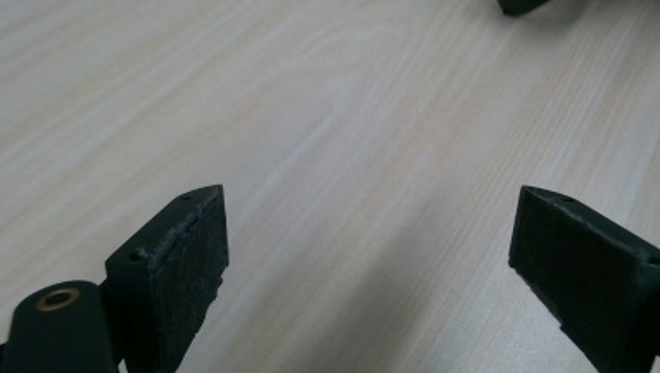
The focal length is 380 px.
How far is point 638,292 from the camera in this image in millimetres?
63

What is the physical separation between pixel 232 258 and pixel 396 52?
0.121m

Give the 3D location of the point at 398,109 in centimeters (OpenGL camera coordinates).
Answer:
(3.0, 3.4, -16.5)

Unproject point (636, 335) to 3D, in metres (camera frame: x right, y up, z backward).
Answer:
(0.055, -0.027, -0.065)

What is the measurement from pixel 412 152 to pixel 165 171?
0.099m

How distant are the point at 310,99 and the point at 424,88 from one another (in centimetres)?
5.3

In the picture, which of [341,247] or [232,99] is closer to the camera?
[341,247]

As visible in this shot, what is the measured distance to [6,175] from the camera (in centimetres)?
14.2

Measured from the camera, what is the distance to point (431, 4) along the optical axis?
0.197m

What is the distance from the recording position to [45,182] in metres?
0.142

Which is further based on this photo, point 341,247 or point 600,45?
point 600,45

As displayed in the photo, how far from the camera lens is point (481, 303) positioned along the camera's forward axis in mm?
132

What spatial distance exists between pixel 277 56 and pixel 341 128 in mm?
49

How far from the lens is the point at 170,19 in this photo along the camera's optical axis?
181mm

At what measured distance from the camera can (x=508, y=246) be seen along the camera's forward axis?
0.141 m

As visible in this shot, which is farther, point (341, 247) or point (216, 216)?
point (341, 247)

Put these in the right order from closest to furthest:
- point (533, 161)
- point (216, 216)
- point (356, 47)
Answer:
point (216, 216) → point (533, 161) → point (356, 47)

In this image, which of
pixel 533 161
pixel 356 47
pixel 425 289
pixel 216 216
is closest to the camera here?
pixel 216 216

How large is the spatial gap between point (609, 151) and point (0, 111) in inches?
10.14

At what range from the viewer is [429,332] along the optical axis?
127 millimetres

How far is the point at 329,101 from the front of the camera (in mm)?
165

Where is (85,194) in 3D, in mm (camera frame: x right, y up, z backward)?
(-91, -3, -141)

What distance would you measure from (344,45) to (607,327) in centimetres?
15.2
